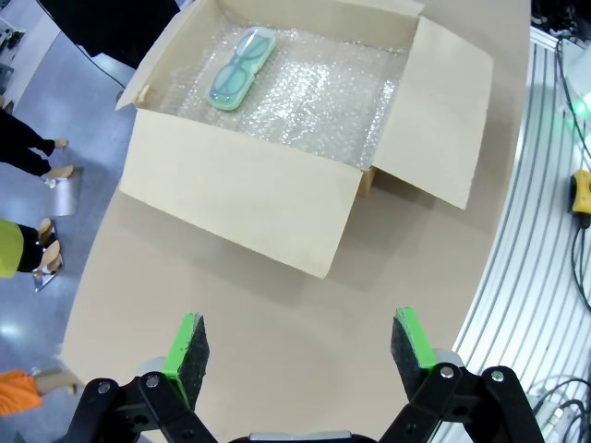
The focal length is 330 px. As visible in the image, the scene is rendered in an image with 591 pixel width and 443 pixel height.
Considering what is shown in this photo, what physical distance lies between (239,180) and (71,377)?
1.779m

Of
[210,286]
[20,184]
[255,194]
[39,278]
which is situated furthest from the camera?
[20,184]

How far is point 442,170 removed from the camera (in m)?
0.343

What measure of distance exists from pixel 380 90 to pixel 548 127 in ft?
1.353

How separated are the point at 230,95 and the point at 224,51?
11.5cm

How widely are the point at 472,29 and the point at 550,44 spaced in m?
0.366

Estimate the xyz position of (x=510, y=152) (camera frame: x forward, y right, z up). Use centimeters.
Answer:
(41.0, 31.3, 10.8)

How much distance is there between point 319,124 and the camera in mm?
468

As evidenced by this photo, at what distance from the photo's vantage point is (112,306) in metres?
0.494

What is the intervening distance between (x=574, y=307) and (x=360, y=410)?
0.456 m

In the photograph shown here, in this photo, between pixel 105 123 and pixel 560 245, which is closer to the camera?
pixel 560 245

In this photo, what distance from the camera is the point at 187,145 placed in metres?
0.413

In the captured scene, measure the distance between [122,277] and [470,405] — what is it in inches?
21.16

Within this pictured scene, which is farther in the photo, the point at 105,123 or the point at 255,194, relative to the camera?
the point at 105,123

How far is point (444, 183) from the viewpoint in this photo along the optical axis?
34.2 cm

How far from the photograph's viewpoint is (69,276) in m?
1.609

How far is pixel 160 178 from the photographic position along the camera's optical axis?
1.409 ft

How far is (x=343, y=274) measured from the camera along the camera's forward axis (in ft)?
1.409

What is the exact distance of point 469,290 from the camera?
39.1 cm

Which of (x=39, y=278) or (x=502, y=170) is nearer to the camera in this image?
(x=502, y=170)

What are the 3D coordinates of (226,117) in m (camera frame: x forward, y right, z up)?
(0.505, -0.109, 0.172)

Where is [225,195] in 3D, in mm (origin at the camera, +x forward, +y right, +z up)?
(399, -84, 38)

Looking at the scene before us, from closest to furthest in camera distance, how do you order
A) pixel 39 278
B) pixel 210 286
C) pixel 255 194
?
pixel 255 194, pixel 210 286, pixel 39 278
